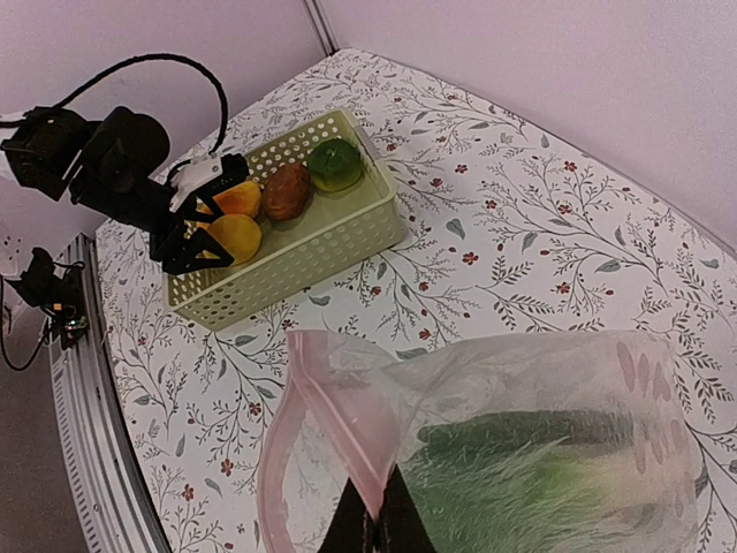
Query: Camera distance of the bok choy at (541, 489) in cm? Just the number.
Result: 27
Query: In this image, which is closer: pixel (35, 325) or the cucumber at (518, 432)?
Result: cucumber at (518, 432)
Query: Farther one, pixel (483, 475) or pixel (607, 52)?
Result: pixel (607, 52)
